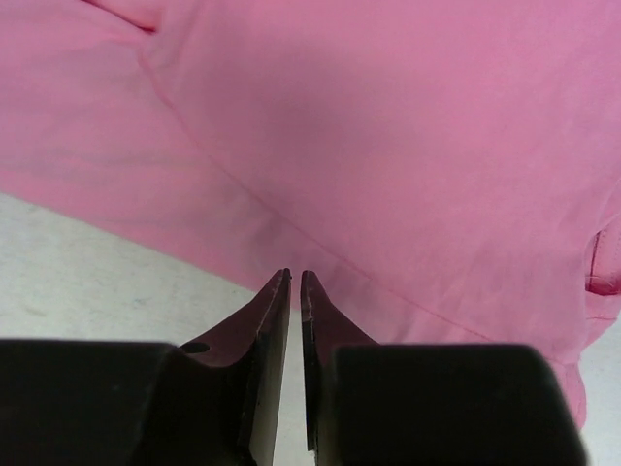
[INFO] point (603, 110) camera range (inches): 6
[INFO] point (168, 280) rearward offset from point (498, 404) (inches): 6
[INFO] point (546, 125) depth (inches): 6
[INFO] point (283, 64) z distance from camera (inches): 6
[INFO] depth reading for point (372, 224) (inches): 7
